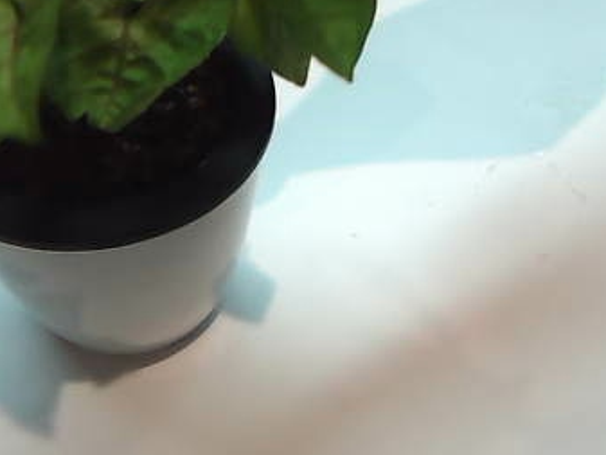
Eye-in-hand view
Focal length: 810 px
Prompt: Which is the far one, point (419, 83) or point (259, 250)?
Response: point (419, 83)

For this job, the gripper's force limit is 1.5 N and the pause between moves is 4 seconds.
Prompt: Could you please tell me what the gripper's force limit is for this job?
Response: The gripper's force limit is 1.5 N.

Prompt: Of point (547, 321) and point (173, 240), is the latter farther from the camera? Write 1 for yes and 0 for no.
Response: 0

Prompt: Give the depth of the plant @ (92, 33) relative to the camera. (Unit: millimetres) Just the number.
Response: 218

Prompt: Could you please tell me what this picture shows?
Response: The picture shows a leafy green plant in a pot, standing on a pale surface.

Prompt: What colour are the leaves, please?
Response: Green.

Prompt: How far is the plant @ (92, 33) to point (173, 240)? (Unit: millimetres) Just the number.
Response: 87

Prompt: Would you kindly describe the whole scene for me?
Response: A potted plant with broad leaves stands at the left side of the view, with its upper part cut off by the edge of the photo. The pot is white with a dark inside, and it rests on a light surface. Bluish shadows fall across the surface, and the rest of it looks mostly bare.

